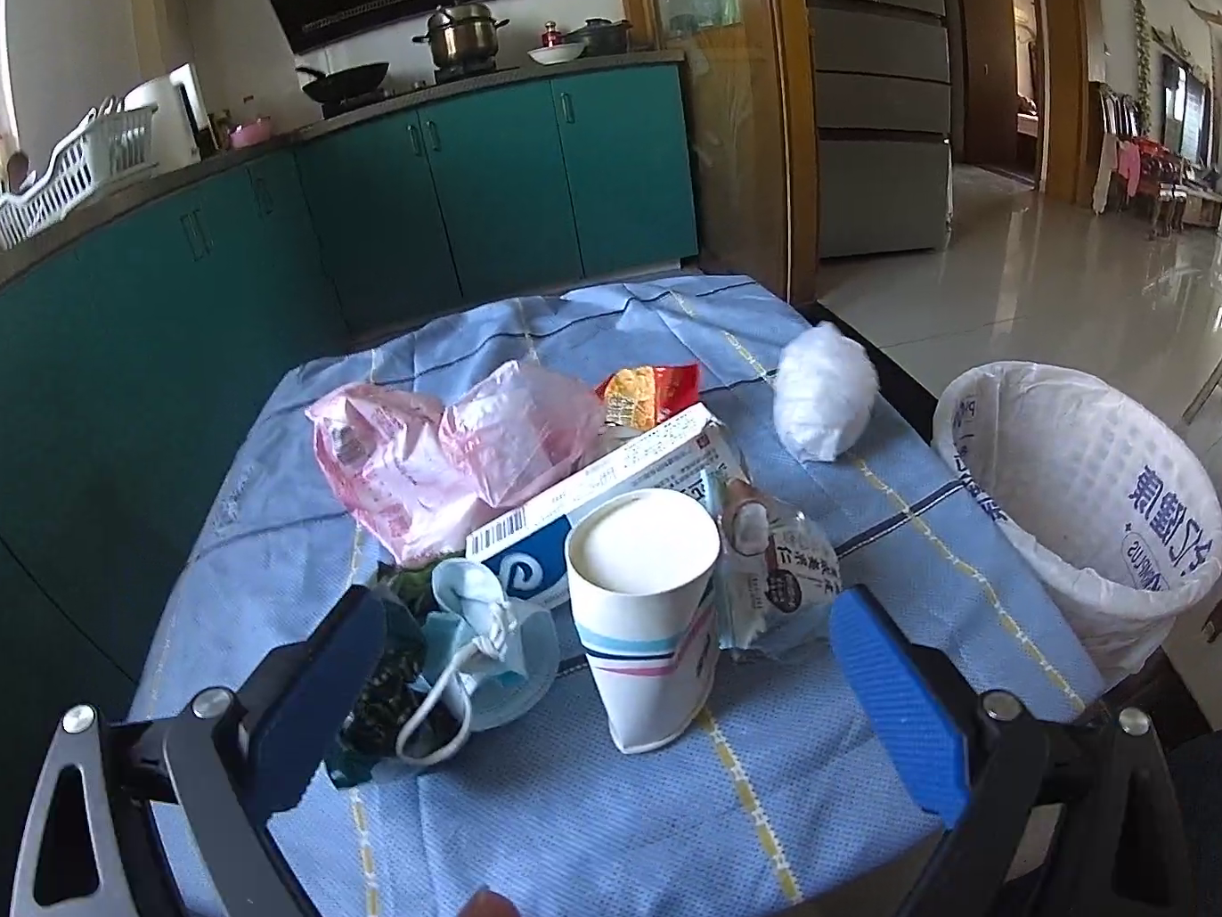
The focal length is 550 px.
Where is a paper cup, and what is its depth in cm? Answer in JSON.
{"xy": [644, 553], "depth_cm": 18.1}
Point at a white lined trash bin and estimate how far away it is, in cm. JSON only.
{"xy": [1054, 424], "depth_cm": 39.5}
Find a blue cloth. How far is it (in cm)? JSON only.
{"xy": [778, 798], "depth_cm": 17.1}
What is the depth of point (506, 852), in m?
0.17
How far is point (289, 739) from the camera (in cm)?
6.7
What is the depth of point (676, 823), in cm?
17.0
